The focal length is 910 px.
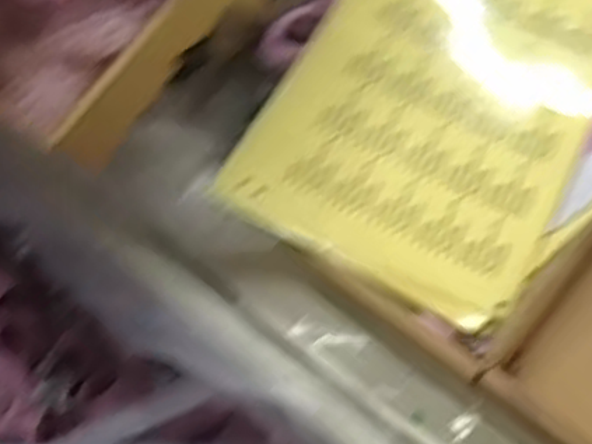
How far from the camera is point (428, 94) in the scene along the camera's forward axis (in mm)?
684

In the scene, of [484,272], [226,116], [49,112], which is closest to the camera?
[49,112]

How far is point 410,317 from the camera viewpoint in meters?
0.632

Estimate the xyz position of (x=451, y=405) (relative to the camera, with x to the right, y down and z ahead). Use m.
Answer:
(0.112, 0.132, 0.645)

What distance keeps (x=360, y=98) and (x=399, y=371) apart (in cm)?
20.6

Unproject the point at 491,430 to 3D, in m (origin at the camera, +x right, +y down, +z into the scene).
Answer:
(0.139, 0.149, 0.635)

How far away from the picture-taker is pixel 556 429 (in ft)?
1.925

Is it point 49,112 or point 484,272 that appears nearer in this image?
point 49,112

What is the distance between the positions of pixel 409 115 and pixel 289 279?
15.3 cm

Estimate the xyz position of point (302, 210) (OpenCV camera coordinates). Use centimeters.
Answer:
(0.6, -0.8, 65.7)

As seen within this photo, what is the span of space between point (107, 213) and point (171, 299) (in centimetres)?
7.7

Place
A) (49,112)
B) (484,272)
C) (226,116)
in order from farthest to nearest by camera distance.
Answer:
(226,116)
(484,272)
(49,112)

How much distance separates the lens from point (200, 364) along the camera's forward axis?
0.674m

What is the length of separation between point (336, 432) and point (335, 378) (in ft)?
0.158

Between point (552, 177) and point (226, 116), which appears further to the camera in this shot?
point (226, 116)

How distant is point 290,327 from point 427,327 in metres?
0.110

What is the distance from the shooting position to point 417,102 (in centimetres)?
68.2

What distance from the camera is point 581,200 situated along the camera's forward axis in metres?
0.657

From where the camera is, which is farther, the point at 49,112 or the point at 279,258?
the point at 279,258

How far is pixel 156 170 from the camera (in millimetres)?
673

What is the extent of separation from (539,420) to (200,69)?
0.366 metres

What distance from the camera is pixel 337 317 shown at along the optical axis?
68.4 centimetres

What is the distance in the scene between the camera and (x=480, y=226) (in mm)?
650
